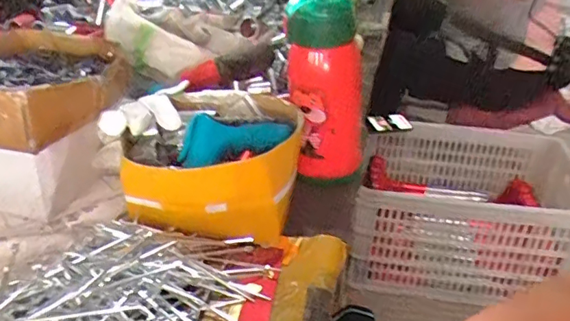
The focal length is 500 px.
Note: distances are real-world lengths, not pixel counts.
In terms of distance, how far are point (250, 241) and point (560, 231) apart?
0.810m

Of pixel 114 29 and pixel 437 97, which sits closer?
pixel 114 29

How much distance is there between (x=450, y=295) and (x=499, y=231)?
0.203 metres

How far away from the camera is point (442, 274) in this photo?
1.195m

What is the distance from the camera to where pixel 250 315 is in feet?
1.362

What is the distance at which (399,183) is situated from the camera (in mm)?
1485

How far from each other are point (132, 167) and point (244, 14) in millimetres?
750

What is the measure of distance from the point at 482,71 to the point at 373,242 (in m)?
0.713

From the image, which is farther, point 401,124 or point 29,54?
point 401,124

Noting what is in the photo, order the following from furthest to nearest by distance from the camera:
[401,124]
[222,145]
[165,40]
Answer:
[401,124], [165,40], [222,145]

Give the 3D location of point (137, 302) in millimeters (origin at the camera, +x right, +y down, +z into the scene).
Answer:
(-120, 115, 411)

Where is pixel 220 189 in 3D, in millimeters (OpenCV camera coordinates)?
(-59, 27, 460)

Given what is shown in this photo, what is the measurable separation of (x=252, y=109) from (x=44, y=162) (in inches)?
8.77

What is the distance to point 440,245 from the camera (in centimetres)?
120.2

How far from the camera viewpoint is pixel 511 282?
115.2cm

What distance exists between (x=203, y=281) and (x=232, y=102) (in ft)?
0.699

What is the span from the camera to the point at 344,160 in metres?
0.569

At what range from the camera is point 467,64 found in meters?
1.535

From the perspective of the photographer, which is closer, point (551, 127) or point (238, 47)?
point (238, 47)

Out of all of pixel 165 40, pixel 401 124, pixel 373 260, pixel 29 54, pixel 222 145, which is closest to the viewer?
pixel 222 145

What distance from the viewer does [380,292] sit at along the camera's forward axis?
1.196 metres

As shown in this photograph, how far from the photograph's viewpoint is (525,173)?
139.7 centimetres

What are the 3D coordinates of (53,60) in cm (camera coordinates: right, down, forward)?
(-27.5, -11.9, 59.8)
